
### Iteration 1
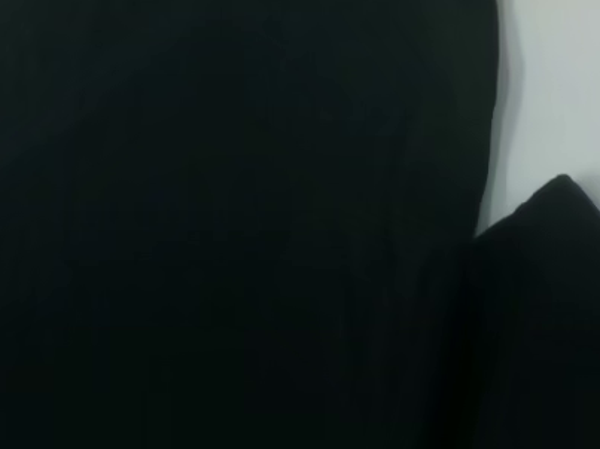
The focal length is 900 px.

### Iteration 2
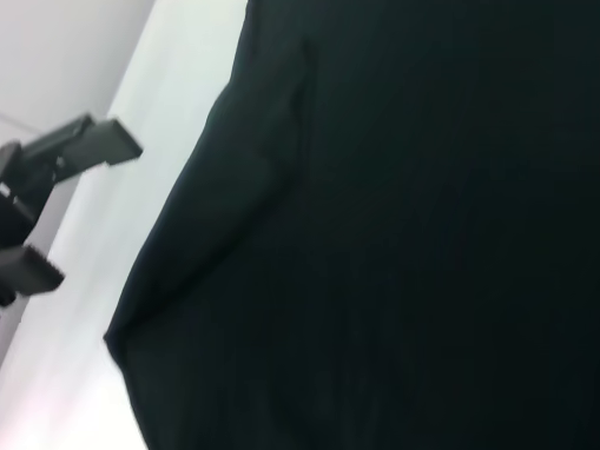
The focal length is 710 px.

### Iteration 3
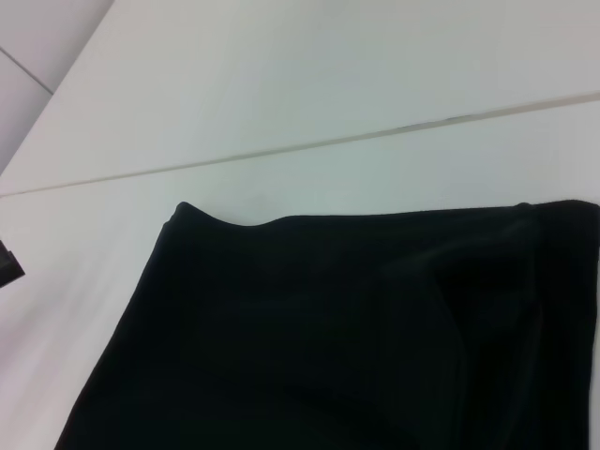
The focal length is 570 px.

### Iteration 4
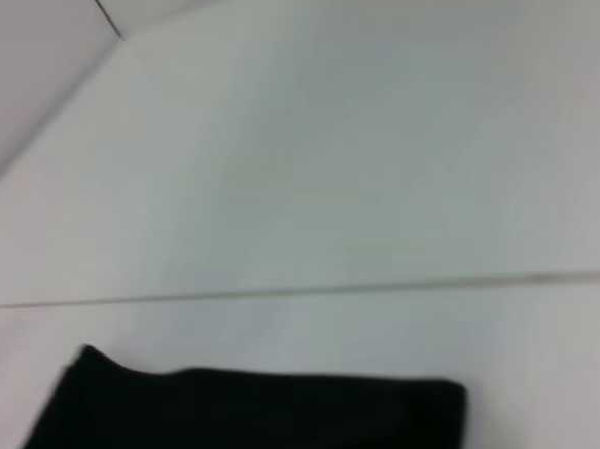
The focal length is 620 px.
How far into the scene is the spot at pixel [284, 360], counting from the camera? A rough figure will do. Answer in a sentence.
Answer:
The camera's distance to the spot at pixel [284, 360] comes out to 39 centimetres.
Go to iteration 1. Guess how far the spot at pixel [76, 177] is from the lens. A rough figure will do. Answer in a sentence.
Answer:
The spot at pixel [76, 177] is at a depth of 47 centimetres.
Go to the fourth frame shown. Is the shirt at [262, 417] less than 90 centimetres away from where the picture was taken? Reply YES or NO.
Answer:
YES.
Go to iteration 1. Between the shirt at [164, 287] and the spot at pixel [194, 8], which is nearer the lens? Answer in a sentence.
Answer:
Of the spot at pixel [194, 8] and the shirt at [164, 287], the one in front from the camera's view is the shirt at [164, 287].
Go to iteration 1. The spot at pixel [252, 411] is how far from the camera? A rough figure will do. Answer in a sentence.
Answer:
From where the picture was taken, the spot at pixel [252, 411] is about 32 centimetres away.
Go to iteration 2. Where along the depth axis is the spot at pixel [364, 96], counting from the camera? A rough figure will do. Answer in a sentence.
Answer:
The z-distance from the camera to the spot at pixel [364, 96] is 41 centimetres.
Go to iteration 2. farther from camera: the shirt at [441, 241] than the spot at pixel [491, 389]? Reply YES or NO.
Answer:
YES.
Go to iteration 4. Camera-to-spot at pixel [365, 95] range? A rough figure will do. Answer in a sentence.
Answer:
The range from the camera to the spot at pixel [365, 95] is 59 centimetres.
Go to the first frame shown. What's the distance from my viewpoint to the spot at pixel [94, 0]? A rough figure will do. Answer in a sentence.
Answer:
The estimated depth of the spot at pixel [94, 0] from the camera is 56 centimetres.
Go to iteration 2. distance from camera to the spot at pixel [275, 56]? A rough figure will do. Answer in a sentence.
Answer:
The estimated depth of the spot at pixel [275, 56] from the camera is 51 centimetres.
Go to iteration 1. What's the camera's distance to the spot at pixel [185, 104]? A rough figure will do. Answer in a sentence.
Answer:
Along the camera's viewing axis, the spot at pixel [185, 104] is 44 centimetres out.
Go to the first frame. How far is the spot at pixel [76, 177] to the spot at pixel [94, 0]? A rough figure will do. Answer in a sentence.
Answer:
The direct distance between the spot at pixel [76, 177] and the spot at pixel [94, 0] works out to 14 centimetres.
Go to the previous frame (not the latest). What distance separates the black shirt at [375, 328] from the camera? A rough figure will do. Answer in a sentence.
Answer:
Looking through the camera, the black shirt at [375, 328] is about 29 centimetres away.
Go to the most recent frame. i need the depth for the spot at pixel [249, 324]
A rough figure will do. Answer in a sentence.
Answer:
The camera's distance to the spot at pixel [249, 324] comes out to 43 centimetres.
